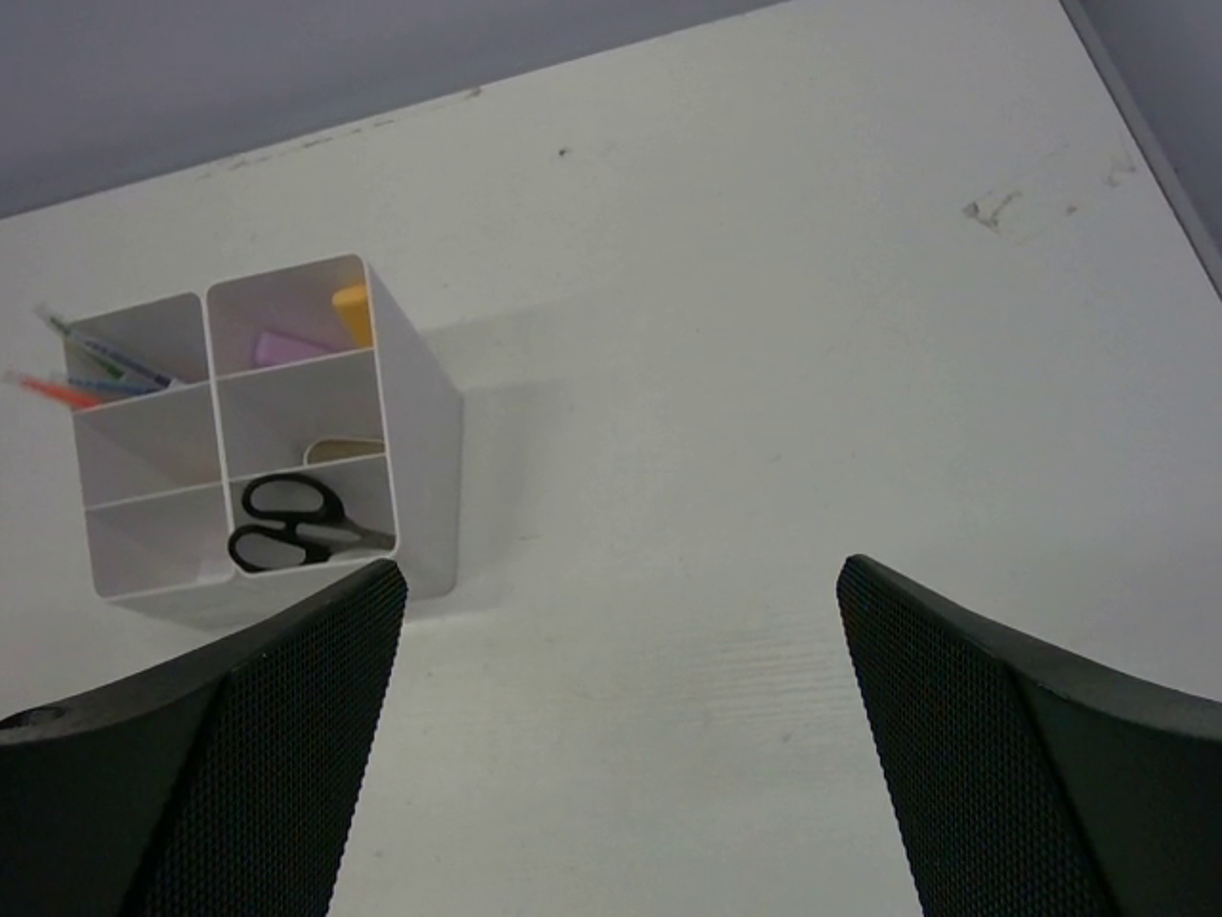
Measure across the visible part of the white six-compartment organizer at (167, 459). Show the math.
Physical size ≈ 21.4 cm
Edges: (81, 470), (461, 415)
Size in the image = √((461 − 81)² + (470 − 415)²) = 384 px
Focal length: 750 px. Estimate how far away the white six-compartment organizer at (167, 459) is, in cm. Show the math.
Distance = focal length × physical size ÷ size in the image = 750 × 21.4 ÷ 384 = 41.8 cm
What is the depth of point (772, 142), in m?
0.529
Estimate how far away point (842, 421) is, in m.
0.424
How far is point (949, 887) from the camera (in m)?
0.100
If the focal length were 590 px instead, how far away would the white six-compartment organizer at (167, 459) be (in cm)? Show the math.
Distance = focal length × physical size ÷ size in the image = 590 × 21.4 ÷ 384 = 32.9 cm
